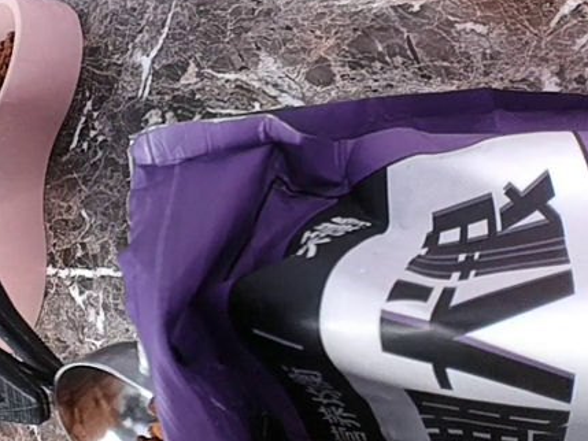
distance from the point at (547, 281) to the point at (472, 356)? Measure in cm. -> Just about 1.7 cm.
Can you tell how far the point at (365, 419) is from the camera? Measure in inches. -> Looks like 3.5 in.
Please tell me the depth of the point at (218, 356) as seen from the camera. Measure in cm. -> Looks like 8.9 cm.
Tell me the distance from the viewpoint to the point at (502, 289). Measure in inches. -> 2.8 in from the camera.
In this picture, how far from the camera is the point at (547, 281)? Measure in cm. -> It's about 6.7 cm away.
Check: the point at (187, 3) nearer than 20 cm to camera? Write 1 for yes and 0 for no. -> 0
